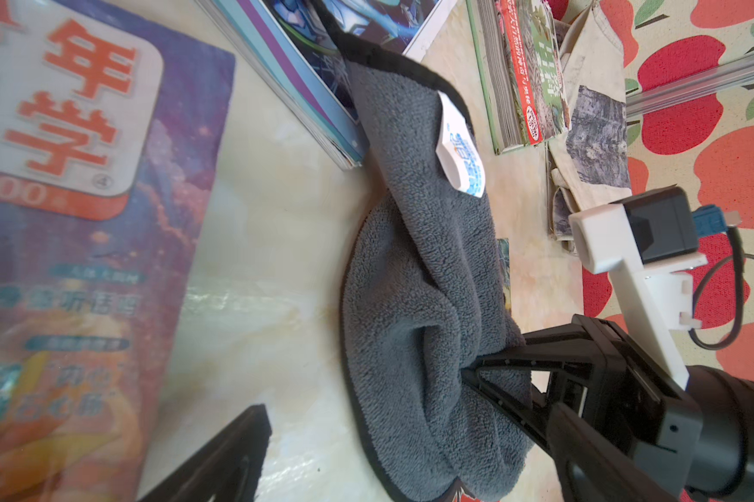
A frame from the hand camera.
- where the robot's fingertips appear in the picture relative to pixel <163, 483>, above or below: above
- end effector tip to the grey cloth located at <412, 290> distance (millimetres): 59
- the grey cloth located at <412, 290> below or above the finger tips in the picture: above
